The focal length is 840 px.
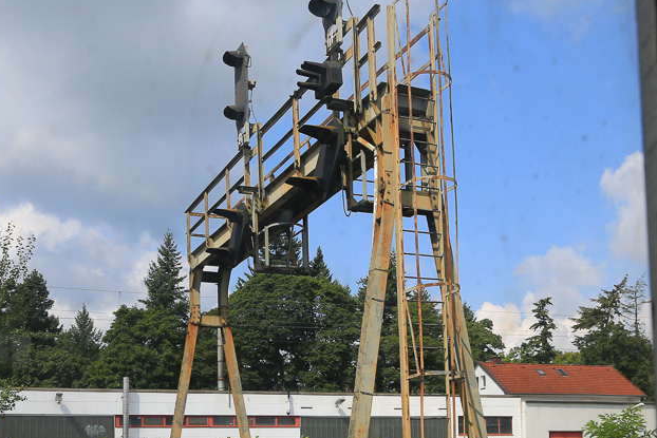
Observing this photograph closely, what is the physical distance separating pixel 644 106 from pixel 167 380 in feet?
178

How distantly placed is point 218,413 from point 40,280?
14098mm

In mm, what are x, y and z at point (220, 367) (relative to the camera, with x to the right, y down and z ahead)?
(-4153, 5708, 32207)

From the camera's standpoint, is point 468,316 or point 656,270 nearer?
point 656,270

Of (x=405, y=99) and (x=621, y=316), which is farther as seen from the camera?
(x=621, y=316)

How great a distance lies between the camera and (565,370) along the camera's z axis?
40.3m

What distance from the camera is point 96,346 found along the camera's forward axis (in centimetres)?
5926

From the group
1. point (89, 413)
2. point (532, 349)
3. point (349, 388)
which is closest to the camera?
point (89, 413)

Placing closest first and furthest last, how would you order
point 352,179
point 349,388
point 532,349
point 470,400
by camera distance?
point 470,400, point 352,179, point 349,388, point 532,349

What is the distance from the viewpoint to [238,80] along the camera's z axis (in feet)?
49.8

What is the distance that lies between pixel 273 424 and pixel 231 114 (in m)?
21.7

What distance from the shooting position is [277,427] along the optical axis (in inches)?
1347

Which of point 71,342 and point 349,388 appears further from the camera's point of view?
point 71,342

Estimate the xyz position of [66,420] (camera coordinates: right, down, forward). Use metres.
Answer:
(-8.70, 6.68, 27.84)

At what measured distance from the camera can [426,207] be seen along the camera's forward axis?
35.5ft

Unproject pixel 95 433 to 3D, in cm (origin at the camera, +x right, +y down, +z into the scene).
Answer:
(-812, 747, 2929)

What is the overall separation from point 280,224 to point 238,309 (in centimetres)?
4419

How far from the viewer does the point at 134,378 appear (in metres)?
52.1

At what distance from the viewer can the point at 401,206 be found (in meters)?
10.6

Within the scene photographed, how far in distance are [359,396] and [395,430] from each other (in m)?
26.2

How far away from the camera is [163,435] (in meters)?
31.5

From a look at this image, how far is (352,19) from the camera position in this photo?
11.2 m

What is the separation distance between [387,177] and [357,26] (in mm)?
2130
